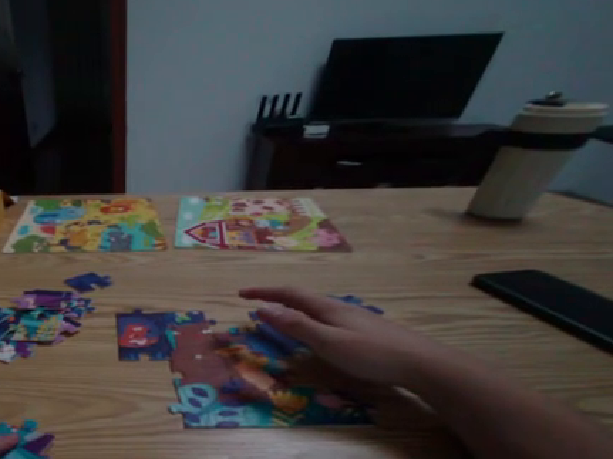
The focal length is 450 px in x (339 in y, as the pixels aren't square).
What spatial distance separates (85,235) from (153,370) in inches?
15.12

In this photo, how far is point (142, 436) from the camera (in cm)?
26.7

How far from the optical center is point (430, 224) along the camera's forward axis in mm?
859

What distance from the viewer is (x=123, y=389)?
1.028 feet

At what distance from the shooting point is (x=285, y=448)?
292 millimetres

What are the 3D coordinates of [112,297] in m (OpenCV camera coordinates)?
(-0.190, 0.083, 0.460)

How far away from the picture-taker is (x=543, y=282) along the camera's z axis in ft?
2.116

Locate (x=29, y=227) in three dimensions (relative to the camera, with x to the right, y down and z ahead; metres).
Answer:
(-0.401, -0.030, 0.642)

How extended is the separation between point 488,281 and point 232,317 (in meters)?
0.299

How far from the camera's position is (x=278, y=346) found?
0.425 meters

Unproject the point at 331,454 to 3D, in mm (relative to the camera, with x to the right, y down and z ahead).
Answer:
(27, 192, 300)

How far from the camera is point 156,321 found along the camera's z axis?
42.7cm

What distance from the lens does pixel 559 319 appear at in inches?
22.72

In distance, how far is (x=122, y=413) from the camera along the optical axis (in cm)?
28.5
